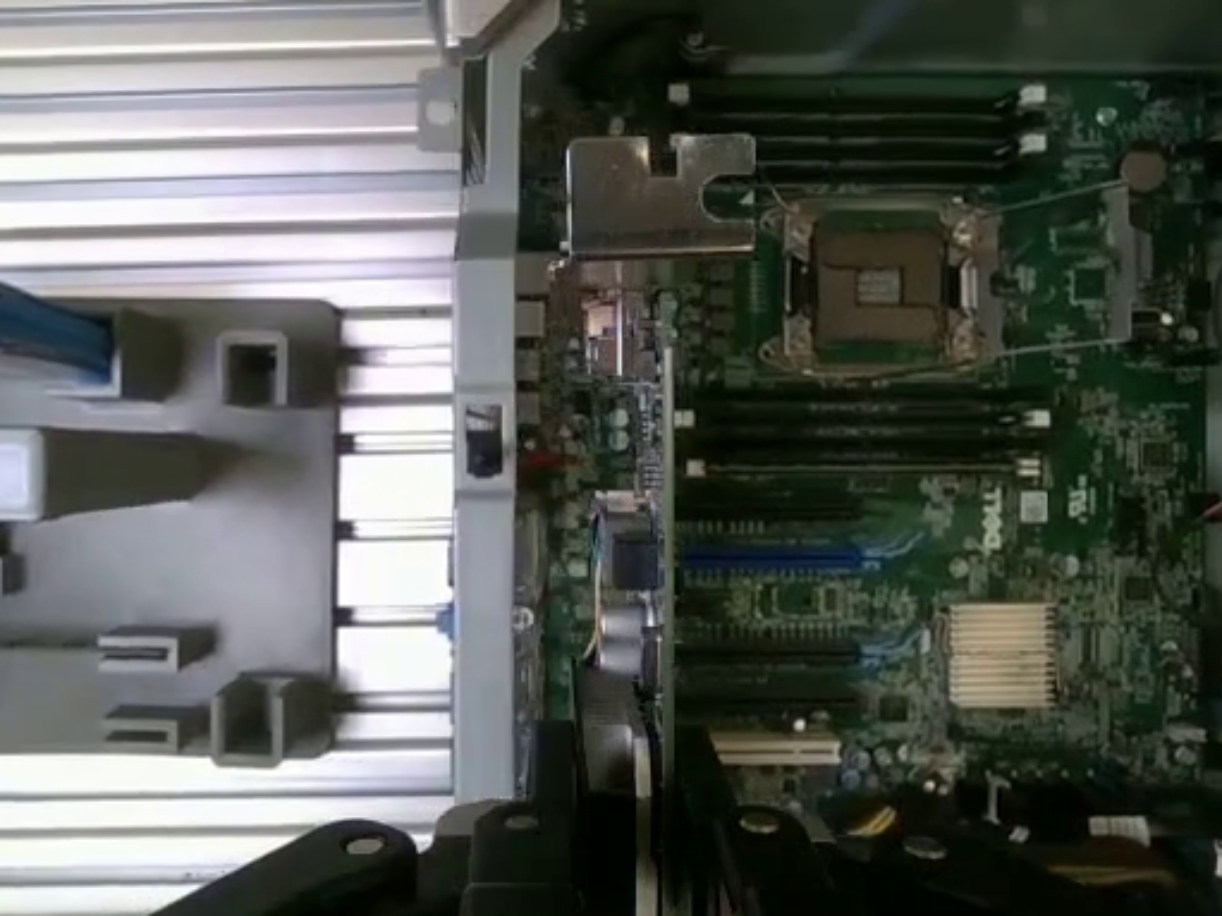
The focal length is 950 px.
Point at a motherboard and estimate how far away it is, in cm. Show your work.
Position in the image: (941, 510)
Endpoints: (870, 80), (870, 790)
Size in pixels = 790 - 80 = 710 px
Physical size ≈ 30.2 cm
Depth = focal length × physical size / size in pixels = 950 × 30.2 / 710 = 40.4 cm
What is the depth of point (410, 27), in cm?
42.1
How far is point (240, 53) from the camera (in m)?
0.424
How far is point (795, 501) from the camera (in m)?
0.403
